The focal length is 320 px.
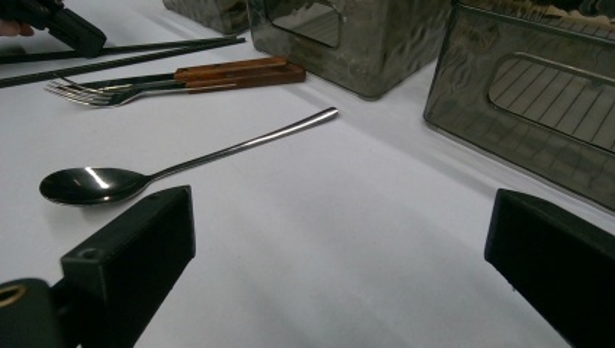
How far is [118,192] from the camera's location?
0.179m

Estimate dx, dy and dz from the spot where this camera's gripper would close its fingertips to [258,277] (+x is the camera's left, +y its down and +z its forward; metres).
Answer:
(0.032, 0.042, 0.036)

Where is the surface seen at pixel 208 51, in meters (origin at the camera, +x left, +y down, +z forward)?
(0.099, -0.122, 0.313)

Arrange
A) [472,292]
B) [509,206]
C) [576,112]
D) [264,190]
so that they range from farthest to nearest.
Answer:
[576,112], [264,190], [472,292], [509,206]

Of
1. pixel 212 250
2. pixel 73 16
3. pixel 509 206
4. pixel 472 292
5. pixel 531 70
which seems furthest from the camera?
pixel 73 16

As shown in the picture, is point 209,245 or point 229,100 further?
point 229,100

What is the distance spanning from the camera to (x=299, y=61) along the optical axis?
269 millimetres

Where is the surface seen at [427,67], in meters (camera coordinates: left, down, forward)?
(-0.102, -0.091, 0.269)

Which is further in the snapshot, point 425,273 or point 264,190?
point 264,190

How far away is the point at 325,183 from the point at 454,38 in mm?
107

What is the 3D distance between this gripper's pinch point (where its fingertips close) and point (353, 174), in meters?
0.079

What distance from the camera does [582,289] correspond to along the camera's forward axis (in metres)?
0.063

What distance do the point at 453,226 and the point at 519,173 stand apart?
6.1 centimetres

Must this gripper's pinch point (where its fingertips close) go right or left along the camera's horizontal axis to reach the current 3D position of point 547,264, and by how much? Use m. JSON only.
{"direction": "right", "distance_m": 0.045}

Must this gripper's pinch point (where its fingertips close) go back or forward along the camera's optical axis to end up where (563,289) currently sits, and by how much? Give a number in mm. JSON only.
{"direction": "back", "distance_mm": 45}

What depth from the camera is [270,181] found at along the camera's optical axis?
0.189 metres

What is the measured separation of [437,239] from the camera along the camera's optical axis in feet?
0.514

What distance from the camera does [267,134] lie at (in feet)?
0.715

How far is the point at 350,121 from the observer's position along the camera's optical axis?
224 millimetres

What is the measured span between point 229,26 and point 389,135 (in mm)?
219

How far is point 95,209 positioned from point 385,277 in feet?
0.544

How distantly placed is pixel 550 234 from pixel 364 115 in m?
0.169

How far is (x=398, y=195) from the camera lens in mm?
177

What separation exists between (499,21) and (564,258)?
0.428 feet

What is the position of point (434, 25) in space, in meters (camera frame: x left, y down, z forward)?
(-0.099, -0.116, 0.244)

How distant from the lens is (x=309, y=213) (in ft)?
0.562
